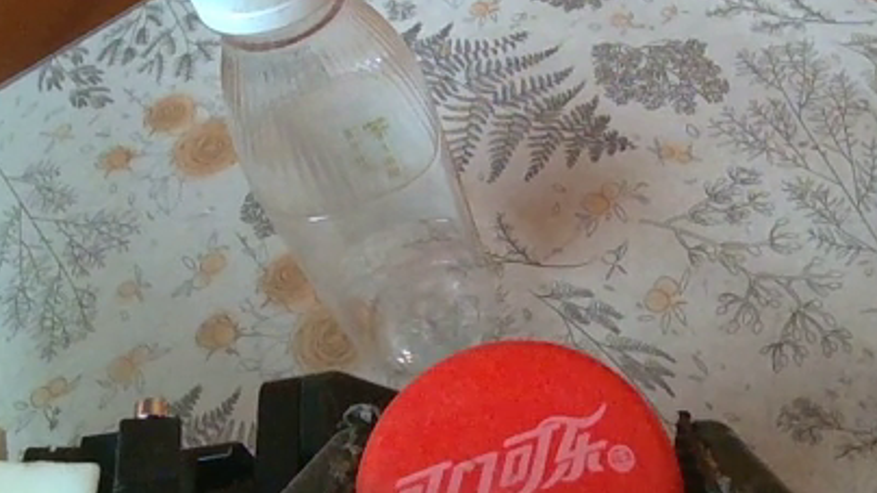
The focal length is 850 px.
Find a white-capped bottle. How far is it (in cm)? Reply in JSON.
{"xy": [335, 155], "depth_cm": 25.2}
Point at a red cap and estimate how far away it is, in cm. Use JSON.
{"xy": [517, 489], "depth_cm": 7.5}
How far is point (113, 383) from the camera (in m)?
0.371
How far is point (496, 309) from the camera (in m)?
0.359
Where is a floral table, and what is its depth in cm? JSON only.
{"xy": [854, 200], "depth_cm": 36.8}
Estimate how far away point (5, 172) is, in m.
0.466
